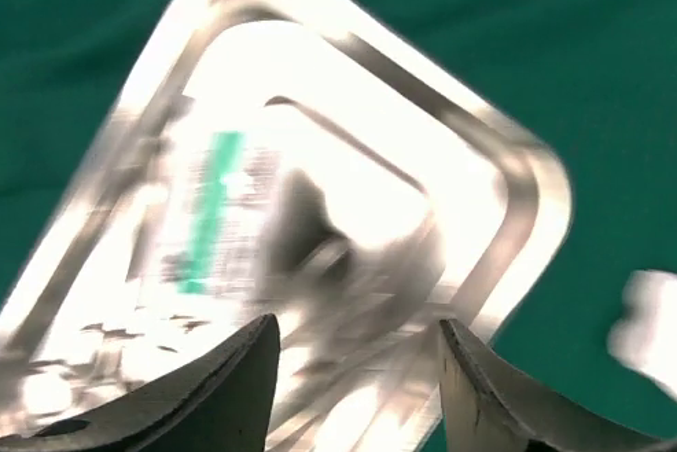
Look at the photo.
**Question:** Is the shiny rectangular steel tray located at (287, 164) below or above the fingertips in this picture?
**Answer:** Above.

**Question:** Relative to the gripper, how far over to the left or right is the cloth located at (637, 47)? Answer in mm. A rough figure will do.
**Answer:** 120 millimeters right.

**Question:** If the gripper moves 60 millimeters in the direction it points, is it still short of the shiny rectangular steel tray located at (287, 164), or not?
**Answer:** Yes.

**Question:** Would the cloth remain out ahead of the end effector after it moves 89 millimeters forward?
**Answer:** Yes.

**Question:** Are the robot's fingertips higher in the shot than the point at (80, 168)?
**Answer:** No.

